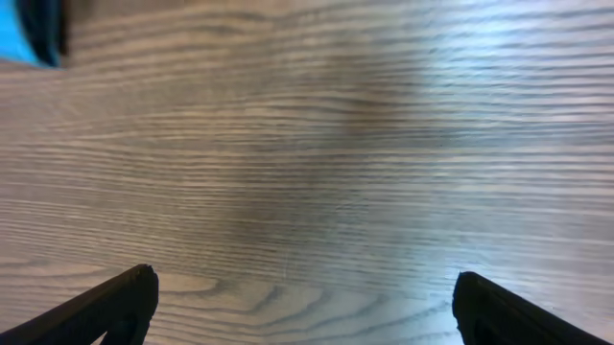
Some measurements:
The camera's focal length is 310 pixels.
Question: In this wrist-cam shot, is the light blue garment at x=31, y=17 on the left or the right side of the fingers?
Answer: Left

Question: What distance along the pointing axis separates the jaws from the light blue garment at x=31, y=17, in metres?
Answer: ~0.109 metres

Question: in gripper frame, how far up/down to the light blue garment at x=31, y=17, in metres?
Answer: 0.074 metres up

